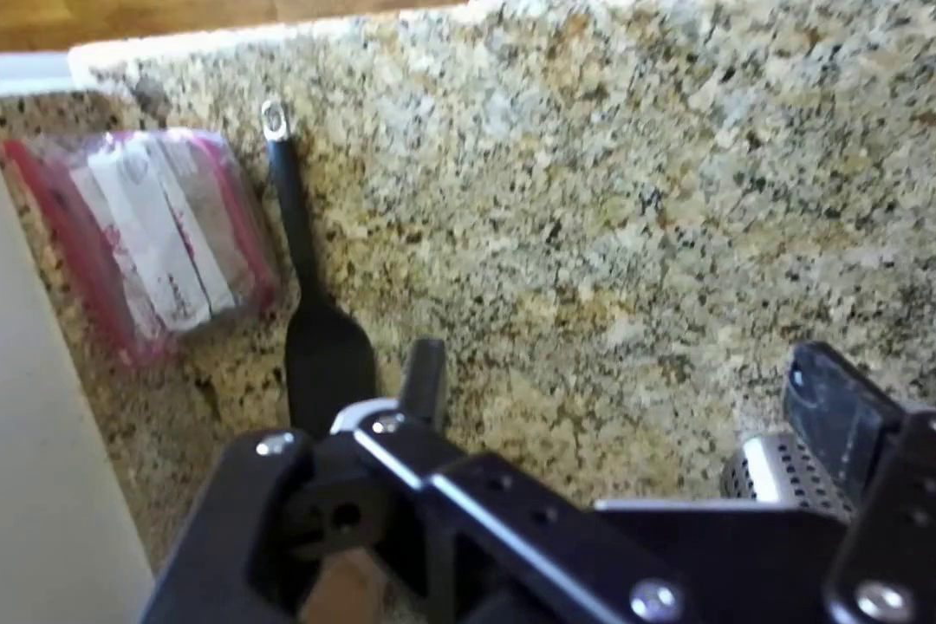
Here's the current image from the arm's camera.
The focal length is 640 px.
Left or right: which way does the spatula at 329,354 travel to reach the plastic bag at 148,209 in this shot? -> left
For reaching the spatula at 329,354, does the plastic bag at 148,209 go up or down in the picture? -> down
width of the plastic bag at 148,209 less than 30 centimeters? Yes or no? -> yes
